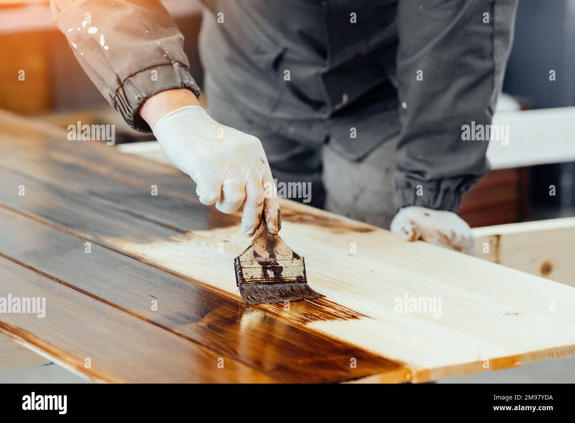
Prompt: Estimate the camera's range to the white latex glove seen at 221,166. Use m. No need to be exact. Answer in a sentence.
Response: Looking through the camera, the white latex glove seen at 221,166 is about 1.07 m away.

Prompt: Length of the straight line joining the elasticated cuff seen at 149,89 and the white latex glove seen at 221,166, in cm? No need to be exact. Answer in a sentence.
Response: distance from the elasticated cuff seen at 149,89 to the white latex glove seen at 221,166 is roughly 13 cm

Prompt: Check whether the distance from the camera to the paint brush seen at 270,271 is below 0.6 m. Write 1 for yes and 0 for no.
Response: 0

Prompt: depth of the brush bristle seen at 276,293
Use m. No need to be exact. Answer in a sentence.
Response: Measured from the camera, the brush bristle seen at 276,293 is 1.08 m away.

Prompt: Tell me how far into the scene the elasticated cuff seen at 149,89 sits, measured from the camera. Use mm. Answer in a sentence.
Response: The distance between the lens and the elasticated cuff seen at 149,89 is 1131 mm.

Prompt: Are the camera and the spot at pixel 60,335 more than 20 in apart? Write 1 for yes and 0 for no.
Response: 1

